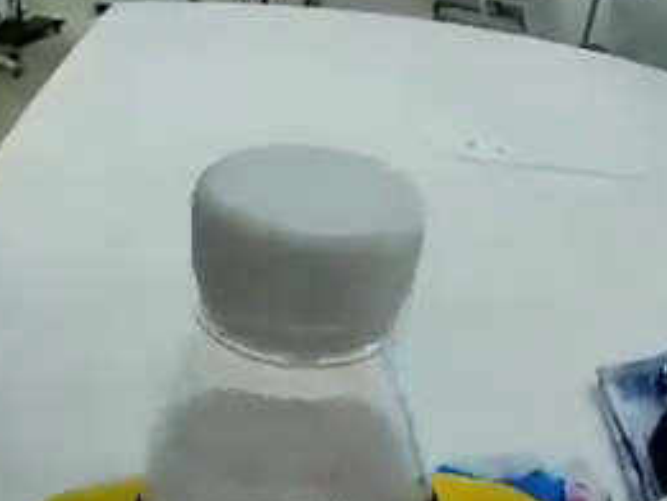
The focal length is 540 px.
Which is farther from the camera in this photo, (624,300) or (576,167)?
(576,167)

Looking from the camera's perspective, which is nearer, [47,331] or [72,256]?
[47,331]

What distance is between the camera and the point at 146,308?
312 mm

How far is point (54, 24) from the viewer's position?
2.992 meters

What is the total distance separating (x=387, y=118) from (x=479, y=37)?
1.685 feet

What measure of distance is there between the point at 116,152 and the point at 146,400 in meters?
0.273

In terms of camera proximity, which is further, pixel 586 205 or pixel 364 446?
pixel 586 205

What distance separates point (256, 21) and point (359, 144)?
0.443m

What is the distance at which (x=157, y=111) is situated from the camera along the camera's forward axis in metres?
0.527

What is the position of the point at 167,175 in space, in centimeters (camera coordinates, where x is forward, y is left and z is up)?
(43.1, 13.7, 6.3)

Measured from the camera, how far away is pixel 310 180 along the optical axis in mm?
70

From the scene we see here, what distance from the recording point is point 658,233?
18.70 inches

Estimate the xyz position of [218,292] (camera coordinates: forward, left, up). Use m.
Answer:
(0.068, 0.015, -0.005)

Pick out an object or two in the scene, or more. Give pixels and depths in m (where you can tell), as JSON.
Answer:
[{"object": "white table", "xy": [292, 95], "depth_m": 0.596}, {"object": "thin strip", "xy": [553, 167], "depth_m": 0.547}, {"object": "clear plastic water bottle", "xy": [282, 479]}]

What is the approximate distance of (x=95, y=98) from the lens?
0.540 m

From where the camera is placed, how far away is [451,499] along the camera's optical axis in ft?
0.299

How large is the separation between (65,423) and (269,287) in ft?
0.765

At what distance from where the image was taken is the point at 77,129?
1.568ft
